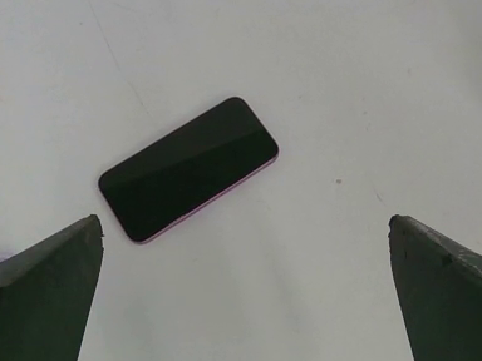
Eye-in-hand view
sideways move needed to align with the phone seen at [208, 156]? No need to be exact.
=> 3 centimetres left
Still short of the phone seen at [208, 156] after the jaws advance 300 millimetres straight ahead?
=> no
